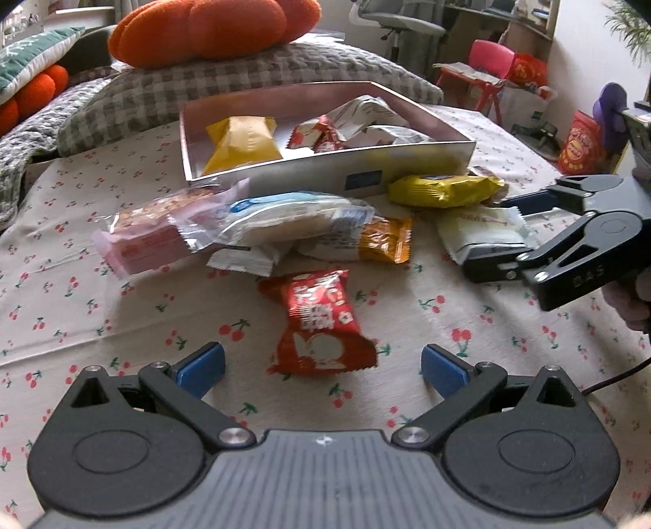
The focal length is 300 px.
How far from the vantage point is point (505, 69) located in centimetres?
109.5

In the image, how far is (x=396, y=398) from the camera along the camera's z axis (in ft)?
0.456

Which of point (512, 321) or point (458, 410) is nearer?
point (458, 410)

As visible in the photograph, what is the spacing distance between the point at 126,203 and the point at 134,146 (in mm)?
137

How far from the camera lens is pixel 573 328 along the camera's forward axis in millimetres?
164

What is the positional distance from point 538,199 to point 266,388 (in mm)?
245

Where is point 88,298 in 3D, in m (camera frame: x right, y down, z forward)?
(-0.163, 0.015, 0.164)

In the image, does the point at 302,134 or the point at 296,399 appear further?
the point at 302,134

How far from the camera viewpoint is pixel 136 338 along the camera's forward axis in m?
0.151

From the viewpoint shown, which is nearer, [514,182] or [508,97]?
[514,182]

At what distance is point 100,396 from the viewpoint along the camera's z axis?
0.072 meters

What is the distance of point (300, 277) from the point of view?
0.508ft

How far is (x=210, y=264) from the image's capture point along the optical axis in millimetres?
159

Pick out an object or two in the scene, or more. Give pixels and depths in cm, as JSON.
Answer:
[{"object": "red snack", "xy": [322, 322], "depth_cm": 13.2}, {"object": "shallow box", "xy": [326, 171], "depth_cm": 20.3}, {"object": "cherry-print cloth", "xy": [102, 326], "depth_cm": 15.3}, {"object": "yellow packet", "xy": [244, 143], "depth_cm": 21.4}]

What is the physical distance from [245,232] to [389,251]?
8.9 cm

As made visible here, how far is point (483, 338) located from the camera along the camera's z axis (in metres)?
0.159

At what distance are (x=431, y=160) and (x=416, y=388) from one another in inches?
7.36

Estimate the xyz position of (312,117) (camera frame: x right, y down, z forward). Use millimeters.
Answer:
(-13, -200, 344)
